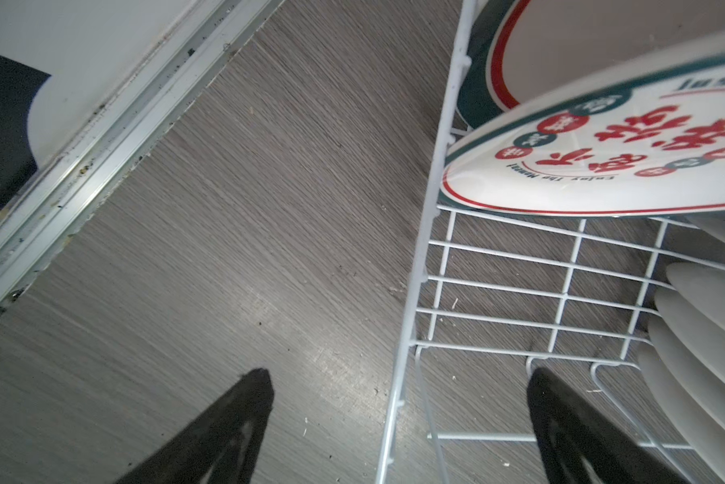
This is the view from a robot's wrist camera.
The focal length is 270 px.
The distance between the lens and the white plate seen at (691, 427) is 189 millimetres.
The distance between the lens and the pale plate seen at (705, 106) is 76 millimetres.
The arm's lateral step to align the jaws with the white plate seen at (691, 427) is 208 millimetres to the right.
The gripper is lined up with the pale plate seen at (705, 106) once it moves 88 millimetres to the right and 84 millimetres up.
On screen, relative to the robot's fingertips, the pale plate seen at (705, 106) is higher.
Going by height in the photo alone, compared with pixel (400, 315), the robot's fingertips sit lower.
